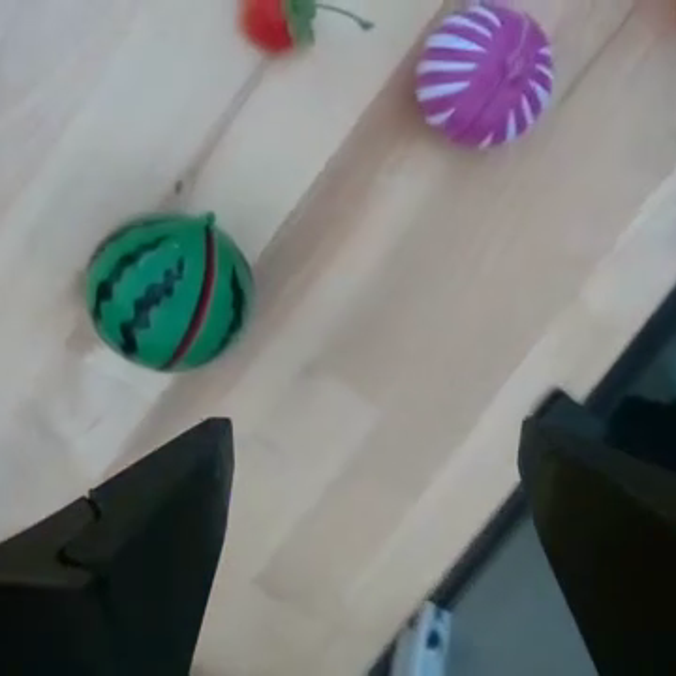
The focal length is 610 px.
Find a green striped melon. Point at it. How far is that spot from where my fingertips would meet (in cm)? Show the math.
Where the fingertips would meet: pixel (384, 449), depth ≈ 11.0 cm
Green striped melon: pixel (169, 271), depth ≈ 21.3 cm
Forward = object depth - fingertip depth = 21.3 - 11.0 = 10.3 cm
Right of the fingertips ≈ -6.6 cm
Down from the fingertips ≈ -4.4 cm
Distance = sqrt(forward^2 + right^2 + down^2) = sqrt(10.3^2 + (-6.6)^2 + (-4.4)^2) = 13.0 cm
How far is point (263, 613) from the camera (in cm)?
32.3
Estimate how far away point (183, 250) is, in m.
0.216
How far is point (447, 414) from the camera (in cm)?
31.2
